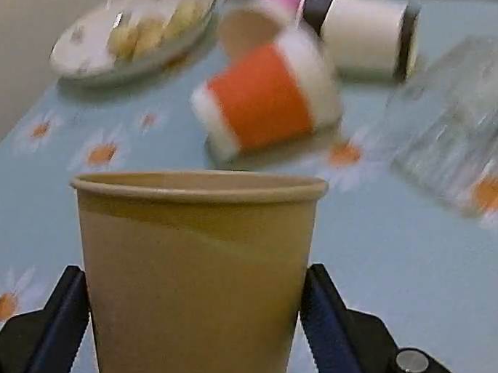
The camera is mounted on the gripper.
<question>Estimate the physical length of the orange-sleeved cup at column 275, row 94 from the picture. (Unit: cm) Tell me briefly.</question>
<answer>around 9.5cm</answer>
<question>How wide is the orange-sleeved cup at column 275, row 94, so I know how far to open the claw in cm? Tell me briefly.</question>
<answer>I'd say 6.5cm.</answer>
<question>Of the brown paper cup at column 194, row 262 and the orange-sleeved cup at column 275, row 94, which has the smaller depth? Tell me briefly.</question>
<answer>The brown paper cup is closer.</answer>
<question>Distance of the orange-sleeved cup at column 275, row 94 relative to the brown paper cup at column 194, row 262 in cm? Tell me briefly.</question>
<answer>Around 21.3cm.</answer>
